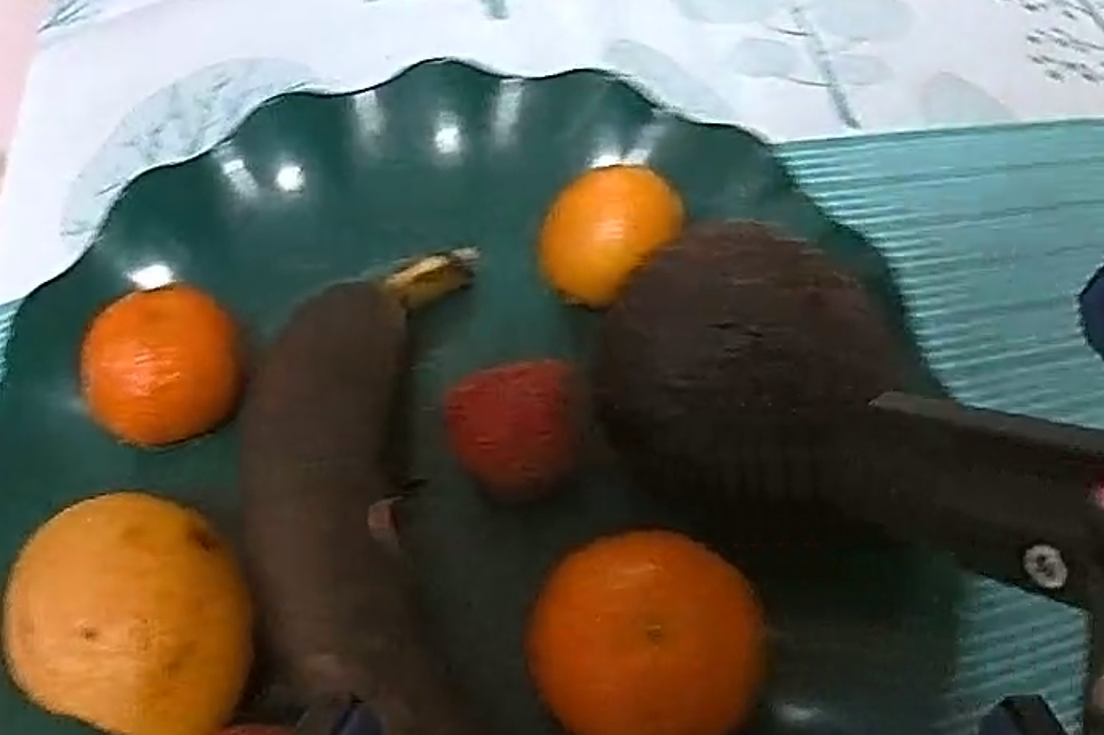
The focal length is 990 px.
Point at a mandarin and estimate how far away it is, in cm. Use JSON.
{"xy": [646, 647], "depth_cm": 17.9}
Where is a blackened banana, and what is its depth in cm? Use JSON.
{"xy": [354, 559], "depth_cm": 18.3}
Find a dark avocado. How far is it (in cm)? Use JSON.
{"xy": [731, 375], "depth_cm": 18.8}
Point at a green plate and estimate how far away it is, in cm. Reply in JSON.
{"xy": [419, 127], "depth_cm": 25.7}
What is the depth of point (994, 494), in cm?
9.8
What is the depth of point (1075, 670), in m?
0.22
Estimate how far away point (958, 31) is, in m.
0.31
